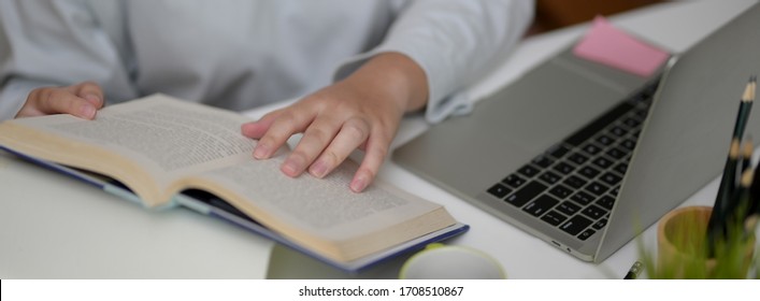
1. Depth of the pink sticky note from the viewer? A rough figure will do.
117 cm
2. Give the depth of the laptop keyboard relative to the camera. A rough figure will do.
98 cm
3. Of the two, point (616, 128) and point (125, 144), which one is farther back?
point (616, 128)
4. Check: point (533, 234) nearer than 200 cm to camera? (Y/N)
Y
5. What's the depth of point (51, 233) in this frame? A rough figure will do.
89 cm
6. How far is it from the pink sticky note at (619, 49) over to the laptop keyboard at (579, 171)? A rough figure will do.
23 cm
